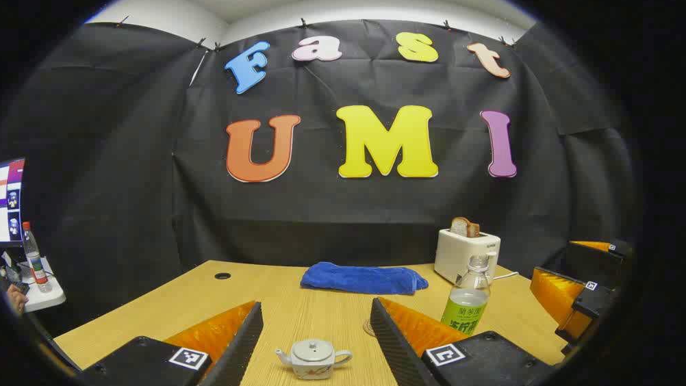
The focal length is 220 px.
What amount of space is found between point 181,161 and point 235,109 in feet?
1.159

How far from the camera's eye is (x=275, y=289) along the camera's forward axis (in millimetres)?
518

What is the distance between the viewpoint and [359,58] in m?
0.794

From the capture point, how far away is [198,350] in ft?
0.186

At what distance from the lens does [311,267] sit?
0.630m

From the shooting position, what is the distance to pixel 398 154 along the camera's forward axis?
2.397 ft

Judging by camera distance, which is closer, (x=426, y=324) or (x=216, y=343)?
(x=216, y=343)

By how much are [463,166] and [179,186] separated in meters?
1.132

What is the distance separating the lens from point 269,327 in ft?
1.080

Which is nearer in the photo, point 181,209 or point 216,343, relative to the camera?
point 216,343

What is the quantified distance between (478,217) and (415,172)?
29.9 cm

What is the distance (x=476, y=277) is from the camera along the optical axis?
20.9 centimetres

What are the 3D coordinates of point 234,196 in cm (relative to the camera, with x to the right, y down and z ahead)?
(-40.2, 0.9, 74.4)

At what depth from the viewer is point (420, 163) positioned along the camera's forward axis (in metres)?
0.718

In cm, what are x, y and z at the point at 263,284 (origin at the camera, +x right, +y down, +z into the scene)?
(-22.1, 29.4, 54.3)

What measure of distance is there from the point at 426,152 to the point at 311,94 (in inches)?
19.82

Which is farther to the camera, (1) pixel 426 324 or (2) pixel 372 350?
(2) pixel 372 350

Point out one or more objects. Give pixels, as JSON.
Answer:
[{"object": "water bottle", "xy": [467, 300]}]
